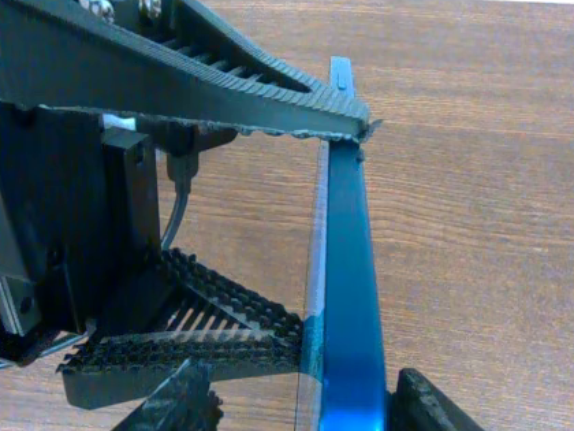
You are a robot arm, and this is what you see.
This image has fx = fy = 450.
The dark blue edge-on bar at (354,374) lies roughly 2.7 cm from the fingertips.
